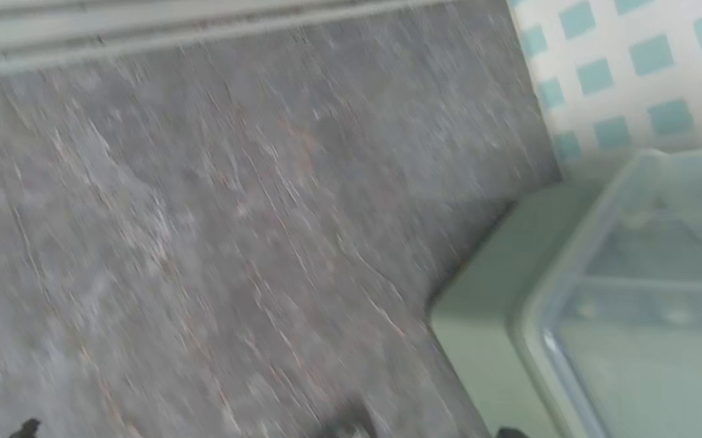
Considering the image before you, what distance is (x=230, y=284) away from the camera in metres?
0.304

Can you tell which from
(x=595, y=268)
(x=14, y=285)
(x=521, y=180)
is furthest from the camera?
(x=521, y=180)

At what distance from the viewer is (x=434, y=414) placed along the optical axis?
395 mm

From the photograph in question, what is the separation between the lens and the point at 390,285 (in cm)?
38.6

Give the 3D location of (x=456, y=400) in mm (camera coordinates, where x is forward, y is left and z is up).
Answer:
(411, -86, -146)

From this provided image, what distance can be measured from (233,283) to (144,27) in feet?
0.604

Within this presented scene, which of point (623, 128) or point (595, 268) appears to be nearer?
point (595, 268)

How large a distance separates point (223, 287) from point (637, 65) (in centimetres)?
46.2

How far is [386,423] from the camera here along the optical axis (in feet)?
1.201

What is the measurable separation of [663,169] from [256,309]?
12.92 inches

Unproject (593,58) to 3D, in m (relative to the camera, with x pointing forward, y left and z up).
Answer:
(0.532, -0.248, 0.161)

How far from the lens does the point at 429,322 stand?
40.5 cm

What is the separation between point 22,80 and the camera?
9.45 inches

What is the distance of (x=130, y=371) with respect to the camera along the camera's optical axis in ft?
0.845

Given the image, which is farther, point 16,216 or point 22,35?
point 22,35

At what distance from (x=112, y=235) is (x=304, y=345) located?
0.514 ft

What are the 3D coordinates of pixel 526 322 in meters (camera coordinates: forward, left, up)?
(0.296, -0.102, -0.058)

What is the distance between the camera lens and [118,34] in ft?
0.933

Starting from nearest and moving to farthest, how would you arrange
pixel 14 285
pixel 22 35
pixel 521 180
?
1. pixel 14 285
2. pixel 22 35
3. pixel 521 180

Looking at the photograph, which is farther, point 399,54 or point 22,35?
point 399,54

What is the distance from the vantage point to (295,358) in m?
0.326

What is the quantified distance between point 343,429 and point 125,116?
0.265 meters

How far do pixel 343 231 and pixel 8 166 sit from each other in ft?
0.789
